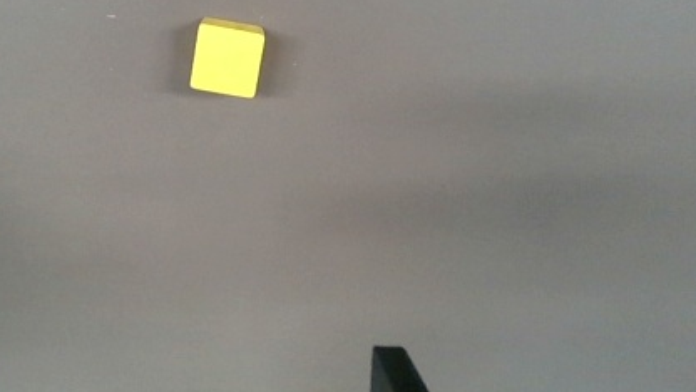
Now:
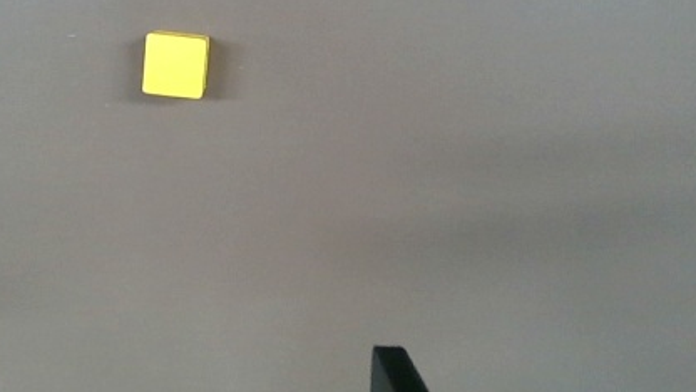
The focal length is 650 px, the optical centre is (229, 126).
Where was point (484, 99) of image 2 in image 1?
[551, 113]
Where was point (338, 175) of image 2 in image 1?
[389, 182]
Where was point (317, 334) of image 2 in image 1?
[350, 343]
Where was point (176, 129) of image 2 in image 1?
[219, 125]
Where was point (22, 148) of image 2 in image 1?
[50, 134]
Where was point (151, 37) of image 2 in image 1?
[204, 28]
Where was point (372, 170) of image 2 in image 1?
[424, 179]
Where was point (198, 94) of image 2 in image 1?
[251, 93]
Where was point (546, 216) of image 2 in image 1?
[601, 238]
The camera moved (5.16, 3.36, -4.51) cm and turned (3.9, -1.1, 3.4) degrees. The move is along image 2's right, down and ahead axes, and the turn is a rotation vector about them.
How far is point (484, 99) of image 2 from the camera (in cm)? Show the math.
Same point in image 1: (551, 113)
Lens distortion: small
Corrected for the turn = (551, 113) rotated by (-3.9, 1.1, -3.4) degrees = (567, 138)
Disparity in x = 567 - 484 = 83 px
Pixels from centre = 567 - 229 = 338 px
Depth = (focal length × move right - pixels from centre × move ahead) / disparity = (650 × 5.16 - 338 × (-4.51)) / 83 = (3354 - (-1524.38)) / 83 = 4878.38 / 83 = 58.8 cm
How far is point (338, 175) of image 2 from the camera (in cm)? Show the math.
Same point in image 1: (389, 182)
Lens distortion: small
Corrected for the turn = (389, 182) rotated by (-3.9, 1.1, -3.4) degrees = (408, 217)
Disparity in x = 408 - 338 = 70 px
Pixels from centre = 408 - 229 = 179 px
Depth = (focal length × move right - pixels from centre × move ahead) / disparity = (650 × 5.16 - 179 × (-4.51)) / 70 = (3354 - (-807.29)) / 70 = 4161.29 / 70 = 59.4 cm
